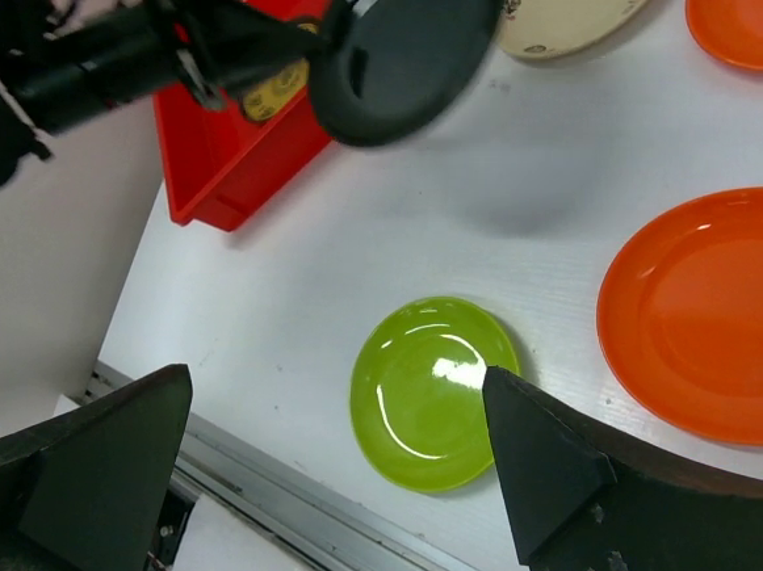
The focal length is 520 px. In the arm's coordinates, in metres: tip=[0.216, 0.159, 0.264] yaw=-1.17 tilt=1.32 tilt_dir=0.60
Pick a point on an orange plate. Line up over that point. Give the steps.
Orange plate: pixel (679, 307)
Spot straight below the gripper: (587, 453)
Gap right in the picture: about 0.069 m
Gap up in the picture: about 0.084 m
Picture right, in the arm's axes = (cos(yaw), sin(yaw)) = (cos(-1.17), sin(-1.17)) = (0.390, -0.921)
Picture up, in the arm's axes = (-sin(yaw), cos(yaw)) = (0.921, 0.390)
Move = gap right * picture right + gap up * picture up = 0.069 * (0.390, -0.921) + 0.084 * (0.921, 0.390) = (0.104, -0.031) m
New position = tip + move = (0.216, 0.159) + (0.104, -0.031) = (0.320, 0.128) m
Distance to move = sqrt(0.104^2 + (-0.031)^2) = 0.109 m
Lined up to begin with (within 0.02 m)? 0.109 >= 0.02, so no
